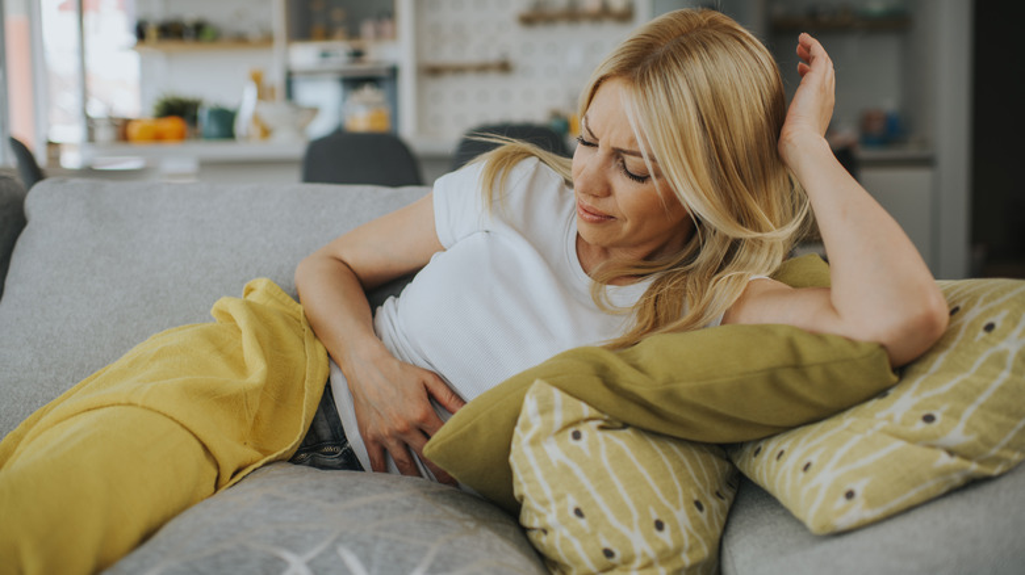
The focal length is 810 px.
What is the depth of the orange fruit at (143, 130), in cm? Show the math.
Endpoints: (125, 130), (156, 130)
Actual size ≈ 15.2 cm
Size in the image = 156 - 125 = 31 px
Distance = focal length * actual size / size in the image = 810 * 15.2 / 31 = 397.2 cm
